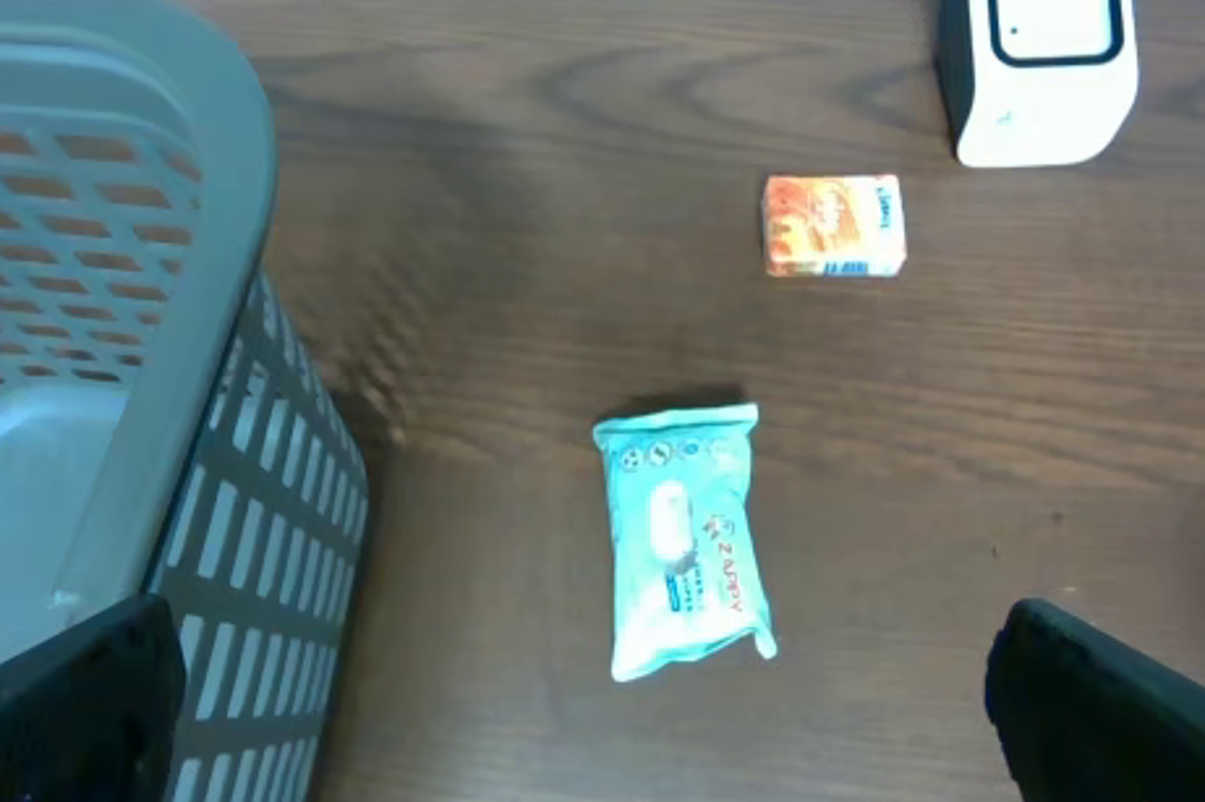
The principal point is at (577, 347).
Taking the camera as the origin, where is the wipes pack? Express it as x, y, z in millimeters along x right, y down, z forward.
(52, 119, 392)
